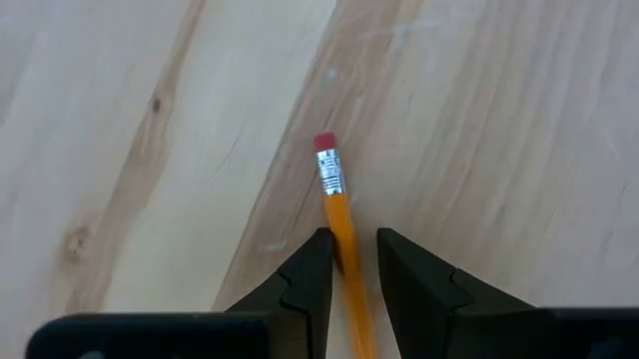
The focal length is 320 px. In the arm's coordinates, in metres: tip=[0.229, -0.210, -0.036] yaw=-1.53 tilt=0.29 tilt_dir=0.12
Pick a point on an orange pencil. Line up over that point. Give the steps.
Orange pencil: pixel (331, 175)
Spot straight below the gripper: (351, 239)
Error right in the image: about -0.006 m
Error up in the image: about 0.022 m
Image right, in the arm's axes = (cos(yaw), sin(yaw)) = (cos(-1.53), sin(-1.53)) = (0.041, -0.999)
Image up, in the arm's axes = (-sin(yaw), cos(yaw)) = (0.999, 0.041)
Move = error right * image right + error up * image up = -0.006 * (0.041, -0.999) + 0.022 * (0.999, 0.041) = (0.022, 0.007) m
Target = tip + move = (0.229, -0.210) + (0.022, 0.007) = (0.251, -0.203) m
Length of the move = sqrt(0.022^2 + 0.007^2) = 0.023 m
Lined up already (within 0.02 m)? 0.023 >= 0.02, so no
